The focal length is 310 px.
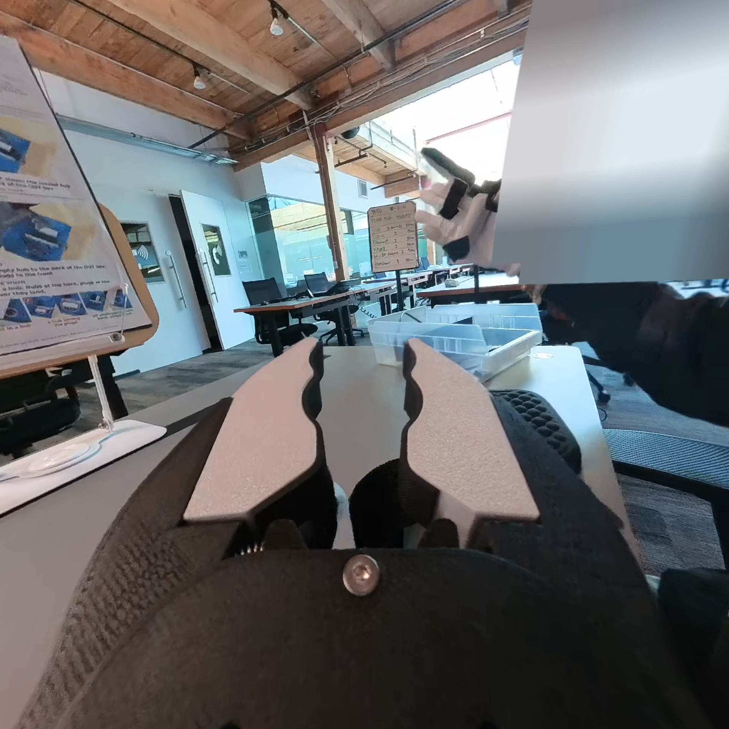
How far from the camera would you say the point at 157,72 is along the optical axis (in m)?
3.597

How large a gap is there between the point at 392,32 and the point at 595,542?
4.185 meters

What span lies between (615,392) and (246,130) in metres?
5.985

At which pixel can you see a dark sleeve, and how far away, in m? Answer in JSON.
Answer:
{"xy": [650, 347], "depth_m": 0.333}

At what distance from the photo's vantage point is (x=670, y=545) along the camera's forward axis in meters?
0.939

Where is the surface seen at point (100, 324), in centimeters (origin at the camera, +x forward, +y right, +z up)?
(44.5, -38.4, 5.8)

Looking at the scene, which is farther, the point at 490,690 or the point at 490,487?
the point at 490,487

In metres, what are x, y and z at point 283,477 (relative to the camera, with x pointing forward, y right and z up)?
(0.069, -0.018, -0.026)

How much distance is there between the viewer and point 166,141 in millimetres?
4271

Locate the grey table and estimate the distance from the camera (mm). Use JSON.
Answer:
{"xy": [355, 394], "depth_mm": 543}

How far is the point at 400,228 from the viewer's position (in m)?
1.561

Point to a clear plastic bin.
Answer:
(453, 343)

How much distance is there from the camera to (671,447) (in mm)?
366

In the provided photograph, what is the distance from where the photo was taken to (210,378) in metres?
3.521

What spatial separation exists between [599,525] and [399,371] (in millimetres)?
574

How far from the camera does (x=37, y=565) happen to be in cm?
26.2

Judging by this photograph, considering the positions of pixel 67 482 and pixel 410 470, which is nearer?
pixel 410 470

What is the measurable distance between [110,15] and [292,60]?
1.775 metres

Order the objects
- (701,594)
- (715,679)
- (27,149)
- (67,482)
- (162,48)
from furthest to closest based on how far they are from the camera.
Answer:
(162,48) > (27,149) > (67,482) > (701,594) > (715,679)

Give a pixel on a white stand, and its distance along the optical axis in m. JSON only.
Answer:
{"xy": [59, 453], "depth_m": 0.445}

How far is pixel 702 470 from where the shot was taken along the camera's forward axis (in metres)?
0.327
